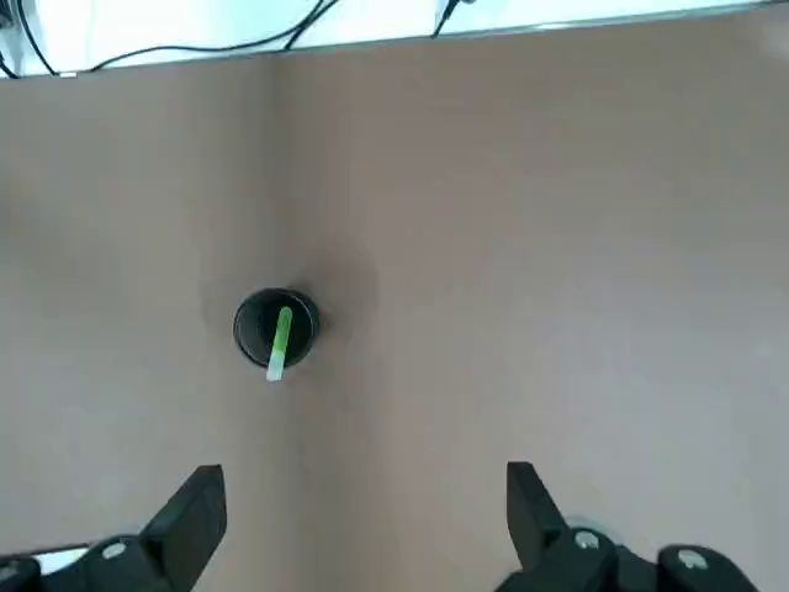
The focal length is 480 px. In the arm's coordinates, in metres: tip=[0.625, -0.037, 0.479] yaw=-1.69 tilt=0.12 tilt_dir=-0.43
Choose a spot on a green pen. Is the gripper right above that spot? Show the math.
Green pen: pixel (275, 370)
Going straight down, the gripper lands at: (378, 340)
Offset right in the picture ~ -0.111 m
Offset up in the picture ~ -0.022 m
Picture right, in the arm's axes = (cos(yaw), sin(yaw)) = (cos(-1.69), sin(-1.69)) = (-0.119, -0.993)
Picture up, in the arm's axes = (-sin(yaw), cos(yaw)) = (0.993, -0.119)
Move = offset right * picture right + offset up * picture up = -0.111 * (-0.119, -0.993) + (-0.022) * (0.993, -0.119) = (-0.009, 0.113) m
New position = tip + move = (0.625, -0.037) + (-0.009, 0.113) = (0.616, 0.076) m
Distance to move = sqrt((-0.009)**2 + 0.113**2) = 0.113 m
Lined up (within 0.02 m)? 0.113 >= 0.02, so no
